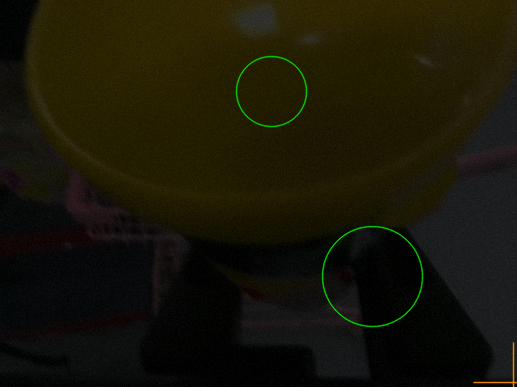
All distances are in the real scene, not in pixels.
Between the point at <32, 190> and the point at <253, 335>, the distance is 26.9 inches.
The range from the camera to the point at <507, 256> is 51.1 inches.
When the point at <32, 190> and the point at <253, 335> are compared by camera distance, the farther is the point at <253, 335>.
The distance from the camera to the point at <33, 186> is 25.0 inches.
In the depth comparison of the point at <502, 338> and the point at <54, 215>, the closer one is the point at <54, 215>.
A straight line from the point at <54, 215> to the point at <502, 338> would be 52.9 inches long.
